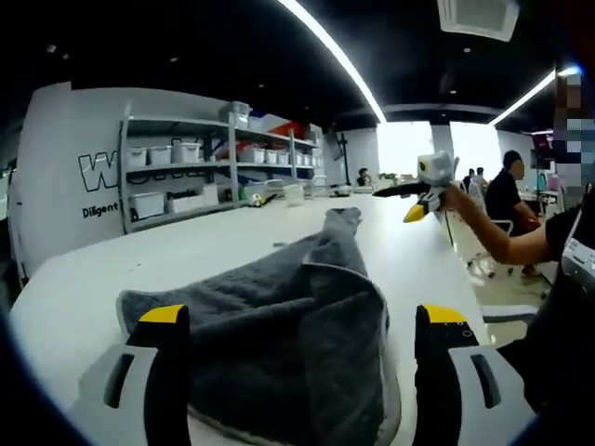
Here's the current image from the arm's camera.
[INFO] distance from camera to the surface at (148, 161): 1.71 m
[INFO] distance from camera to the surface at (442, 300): 0.18 m
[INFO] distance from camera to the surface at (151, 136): 1.91 m
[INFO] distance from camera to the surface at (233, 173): 2.52 m
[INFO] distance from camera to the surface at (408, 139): 4.81 m
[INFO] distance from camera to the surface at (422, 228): 0.49 m
